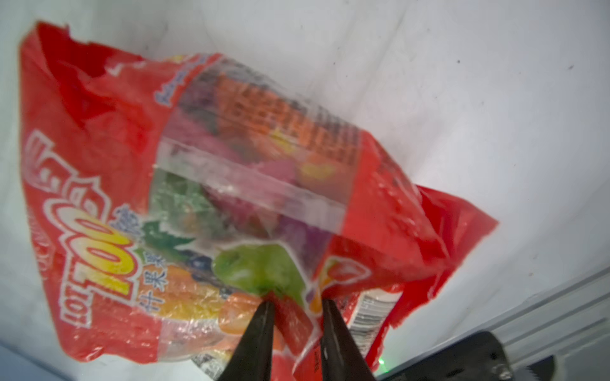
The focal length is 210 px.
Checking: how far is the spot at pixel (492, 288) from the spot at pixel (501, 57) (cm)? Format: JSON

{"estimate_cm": 15.3}

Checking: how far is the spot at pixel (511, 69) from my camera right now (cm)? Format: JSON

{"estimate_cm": 11.1}

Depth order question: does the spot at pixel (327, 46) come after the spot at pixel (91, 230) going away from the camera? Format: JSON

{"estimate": true}

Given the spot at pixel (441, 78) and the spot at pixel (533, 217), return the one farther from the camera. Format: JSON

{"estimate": "spot at pixel (533, 217)"}

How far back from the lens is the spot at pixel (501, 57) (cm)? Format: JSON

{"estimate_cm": 10.8}

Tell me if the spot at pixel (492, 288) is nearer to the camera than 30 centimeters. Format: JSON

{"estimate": true}

